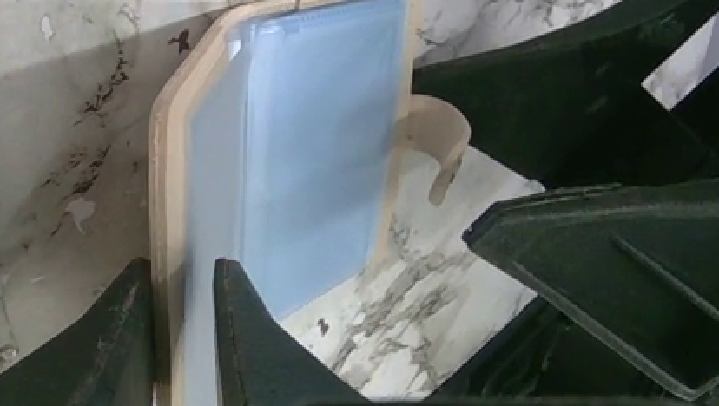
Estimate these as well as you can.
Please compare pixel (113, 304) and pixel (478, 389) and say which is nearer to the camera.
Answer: Pixel (113, 304) is the nearer one.
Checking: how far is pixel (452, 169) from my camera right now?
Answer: It's roughly 26.2 centimeters from the lens.
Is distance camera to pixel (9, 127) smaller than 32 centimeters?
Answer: yes
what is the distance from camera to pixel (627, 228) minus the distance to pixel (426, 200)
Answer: Looks like -10.9 centimeters.
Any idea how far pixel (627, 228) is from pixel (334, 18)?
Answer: My estimate is 9.5 centimeters.
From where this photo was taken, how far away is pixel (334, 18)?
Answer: Its depth is about 21.3 centimeters.
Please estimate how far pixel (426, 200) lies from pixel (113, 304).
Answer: About 21.9 centimeters apart.
